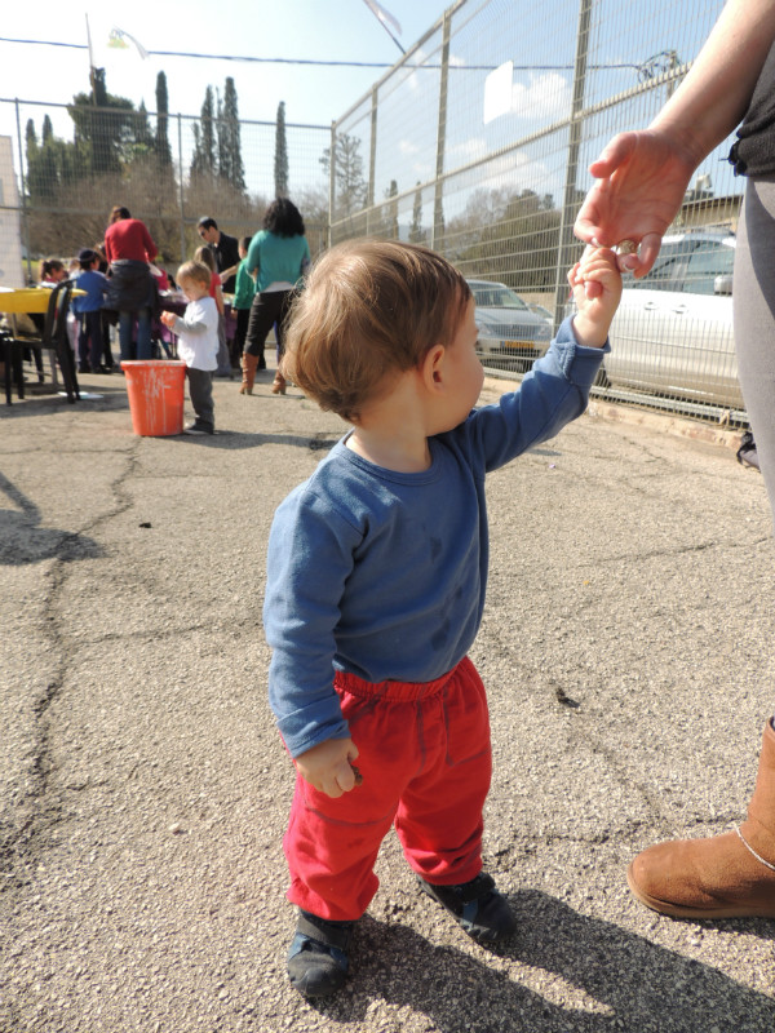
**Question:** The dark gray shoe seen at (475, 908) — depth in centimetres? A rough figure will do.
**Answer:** 106

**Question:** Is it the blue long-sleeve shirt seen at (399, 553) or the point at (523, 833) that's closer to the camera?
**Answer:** blue long-sleeve shirt seen at (399, 553)

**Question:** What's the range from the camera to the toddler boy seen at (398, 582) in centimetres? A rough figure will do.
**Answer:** 97

